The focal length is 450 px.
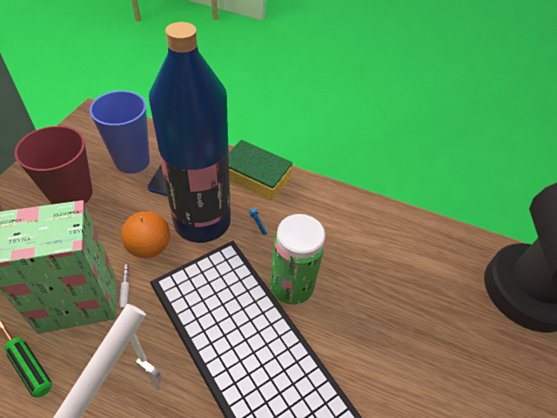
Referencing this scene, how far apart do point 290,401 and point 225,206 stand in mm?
270

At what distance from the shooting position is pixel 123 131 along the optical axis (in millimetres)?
657

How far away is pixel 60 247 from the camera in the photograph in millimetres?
454

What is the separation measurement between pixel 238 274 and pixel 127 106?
0.328m

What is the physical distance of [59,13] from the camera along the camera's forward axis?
7.263 ft

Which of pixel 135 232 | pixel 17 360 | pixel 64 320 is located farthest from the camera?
pixel 135 232

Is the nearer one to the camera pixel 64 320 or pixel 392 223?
pixel 64 320

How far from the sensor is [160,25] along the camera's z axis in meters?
2.203

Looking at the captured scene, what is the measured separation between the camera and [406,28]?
234.2 cm

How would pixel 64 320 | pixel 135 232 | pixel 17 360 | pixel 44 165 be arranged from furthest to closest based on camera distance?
pixel 44 165, pixel 135 232, pixel 64 320, pixel 17 360

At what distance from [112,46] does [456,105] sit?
157.4 cm

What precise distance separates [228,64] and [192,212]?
157.9 cm

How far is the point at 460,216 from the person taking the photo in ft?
5.078

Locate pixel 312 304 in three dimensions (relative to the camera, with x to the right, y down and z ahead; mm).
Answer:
(46, 130, 610)

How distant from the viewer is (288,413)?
50.4 centimetres

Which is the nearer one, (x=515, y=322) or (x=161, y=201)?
(x=515, y=322)

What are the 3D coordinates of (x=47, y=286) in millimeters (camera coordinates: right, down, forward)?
(-252, 84, 487)

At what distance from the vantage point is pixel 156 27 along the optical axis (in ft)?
7.185

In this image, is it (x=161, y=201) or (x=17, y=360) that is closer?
(x=17, y=360)

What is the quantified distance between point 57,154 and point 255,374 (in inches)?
17.53

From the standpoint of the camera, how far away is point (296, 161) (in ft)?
5.465

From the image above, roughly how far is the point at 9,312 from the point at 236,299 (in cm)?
29.2

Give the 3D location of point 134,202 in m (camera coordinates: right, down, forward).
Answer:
(-0.226, -0.010, 0.702)
